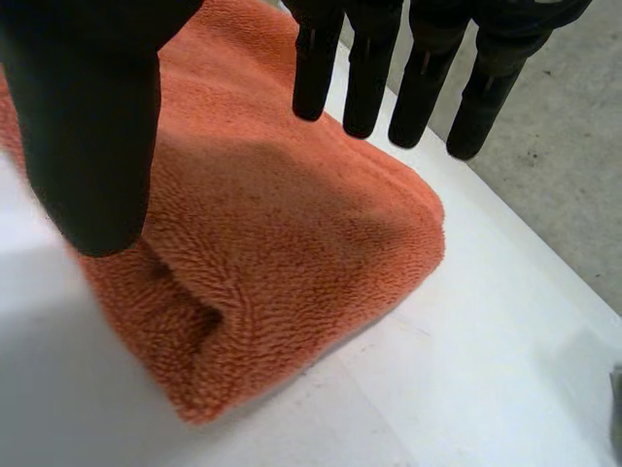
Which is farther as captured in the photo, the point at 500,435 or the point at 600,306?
the point at 600,306

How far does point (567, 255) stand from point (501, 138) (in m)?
0.202

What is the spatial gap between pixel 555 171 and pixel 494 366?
1.474ft

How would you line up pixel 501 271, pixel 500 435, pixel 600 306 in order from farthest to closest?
pixel 600 306, pixel 501 271, pixel 500 435

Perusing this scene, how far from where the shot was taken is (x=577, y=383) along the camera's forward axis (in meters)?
0.284

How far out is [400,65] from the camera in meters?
0.666

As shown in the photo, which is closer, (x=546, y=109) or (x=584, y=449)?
(x=584, y=449)

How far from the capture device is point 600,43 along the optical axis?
0.509m

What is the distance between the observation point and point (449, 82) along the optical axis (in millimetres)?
625

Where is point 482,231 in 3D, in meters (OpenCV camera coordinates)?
(0.186, 0.001, 0.405)

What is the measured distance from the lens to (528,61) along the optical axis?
55.7cm

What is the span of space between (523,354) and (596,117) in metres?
0.434

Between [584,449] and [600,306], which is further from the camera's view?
[600,306]

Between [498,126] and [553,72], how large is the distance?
0.099 meters

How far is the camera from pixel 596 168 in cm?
53.3

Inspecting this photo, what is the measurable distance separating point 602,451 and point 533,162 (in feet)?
1.462

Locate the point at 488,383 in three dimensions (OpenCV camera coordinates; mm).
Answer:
(103, 87, 216)

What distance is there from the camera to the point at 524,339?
28.1 centimetres

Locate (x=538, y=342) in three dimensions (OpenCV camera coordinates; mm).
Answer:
(179, 87, 293)

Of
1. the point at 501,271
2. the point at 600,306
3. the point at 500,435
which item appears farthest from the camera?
the point at 600,306

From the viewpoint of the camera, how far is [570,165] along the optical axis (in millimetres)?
549

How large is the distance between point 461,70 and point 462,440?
1.935 ft

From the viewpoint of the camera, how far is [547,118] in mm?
556
